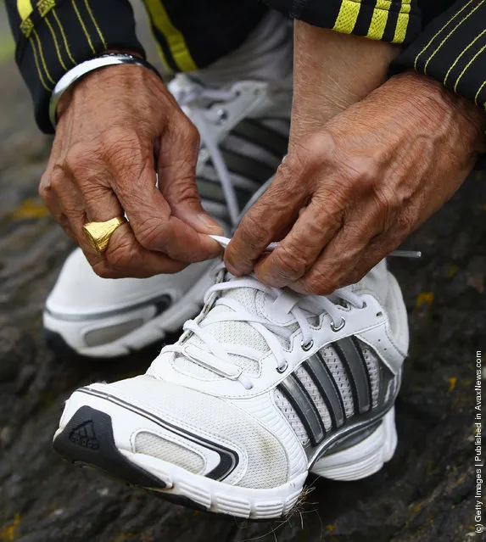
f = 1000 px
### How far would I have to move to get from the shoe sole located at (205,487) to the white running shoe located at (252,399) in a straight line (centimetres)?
5.8 cm

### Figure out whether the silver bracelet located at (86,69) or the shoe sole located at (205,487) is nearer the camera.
The shoe sole

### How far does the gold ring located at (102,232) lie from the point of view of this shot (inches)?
24.5 in

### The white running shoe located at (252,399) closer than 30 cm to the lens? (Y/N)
N

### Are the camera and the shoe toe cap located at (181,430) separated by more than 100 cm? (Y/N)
N

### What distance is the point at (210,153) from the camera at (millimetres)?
757 mm

